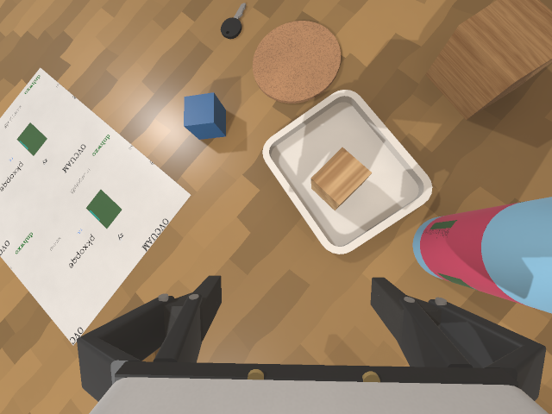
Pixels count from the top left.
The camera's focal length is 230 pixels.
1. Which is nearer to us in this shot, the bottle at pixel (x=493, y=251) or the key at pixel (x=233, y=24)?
The bottle
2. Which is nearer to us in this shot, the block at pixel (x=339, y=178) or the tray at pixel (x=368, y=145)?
The block
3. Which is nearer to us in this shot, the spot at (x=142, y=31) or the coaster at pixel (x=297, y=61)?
The coaster at pixel (x=297, y=61)
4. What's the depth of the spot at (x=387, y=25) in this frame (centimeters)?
25 centimeters
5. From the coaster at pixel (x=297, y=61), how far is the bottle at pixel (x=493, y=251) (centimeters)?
24 centimeters
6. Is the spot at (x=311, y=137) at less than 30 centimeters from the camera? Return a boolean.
True
